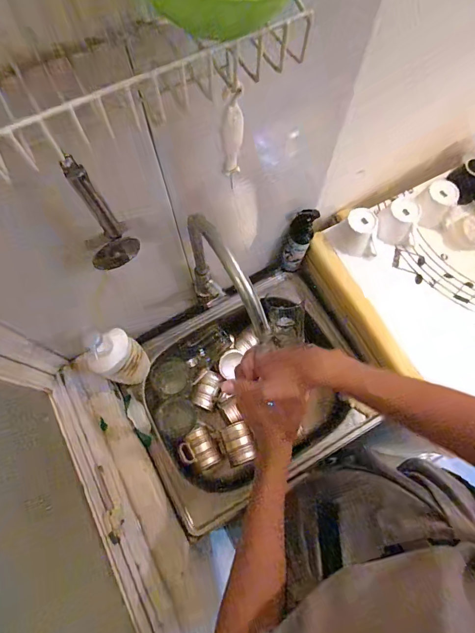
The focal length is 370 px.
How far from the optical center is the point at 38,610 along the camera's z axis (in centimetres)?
44.9

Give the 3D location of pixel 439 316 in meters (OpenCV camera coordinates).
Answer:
(0.411, 0.000, 0.744)

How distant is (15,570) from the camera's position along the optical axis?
44.5 cm

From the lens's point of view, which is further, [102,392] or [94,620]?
[102,392]

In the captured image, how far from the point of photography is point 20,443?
50.8cm

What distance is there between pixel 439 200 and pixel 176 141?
580mm

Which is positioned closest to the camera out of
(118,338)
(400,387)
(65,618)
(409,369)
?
(400,387)

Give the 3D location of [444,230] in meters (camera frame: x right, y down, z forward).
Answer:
(0.442, -0.184, 0.778)

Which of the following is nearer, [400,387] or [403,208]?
[400,387]

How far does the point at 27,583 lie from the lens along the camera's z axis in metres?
0.451

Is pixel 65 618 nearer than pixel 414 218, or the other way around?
pixel 65 618

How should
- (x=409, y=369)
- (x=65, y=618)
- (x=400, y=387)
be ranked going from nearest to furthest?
1. (x=400, y=387)
2. (x=65, y=618)
3. (x=409, y=369)

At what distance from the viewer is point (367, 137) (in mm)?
975

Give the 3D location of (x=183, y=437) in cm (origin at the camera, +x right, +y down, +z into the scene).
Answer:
(-11.9, 26.7, 80.2)

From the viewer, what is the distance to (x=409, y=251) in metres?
0.773

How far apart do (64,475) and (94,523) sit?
9.2cm

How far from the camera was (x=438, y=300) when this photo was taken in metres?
0.751

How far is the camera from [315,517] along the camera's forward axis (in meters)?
0.465

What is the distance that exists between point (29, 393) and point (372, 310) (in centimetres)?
62.3

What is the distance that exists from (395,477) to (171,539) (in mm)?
415

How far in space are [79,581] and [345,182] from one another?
1.063 m

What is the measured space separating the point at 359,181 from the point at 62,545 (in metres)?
1.057

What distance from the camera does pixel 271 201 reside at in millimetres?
720
